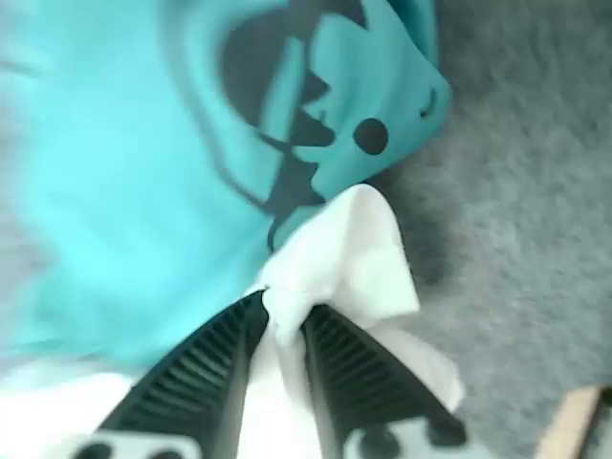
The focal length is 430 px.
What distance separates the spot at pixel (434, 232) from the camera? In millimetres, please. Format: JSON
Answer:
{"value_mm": 178}
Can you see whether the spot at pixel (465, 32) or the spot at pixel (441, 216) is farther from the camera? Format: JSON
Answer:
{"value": "spot at pixel (441, 216)"}
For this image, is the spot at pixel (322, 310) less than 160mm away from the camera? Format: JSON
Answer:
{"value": true}
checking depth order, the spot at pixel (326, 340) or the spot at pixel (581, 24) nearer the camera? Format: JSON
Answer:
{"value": "spot at pixel (326, 340)"}
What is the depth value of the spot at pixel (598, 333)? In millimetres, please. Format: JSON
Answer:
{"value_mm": 178}
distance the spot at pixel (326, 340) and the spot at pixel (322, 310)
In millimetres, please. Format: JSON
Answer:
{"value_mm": 14}
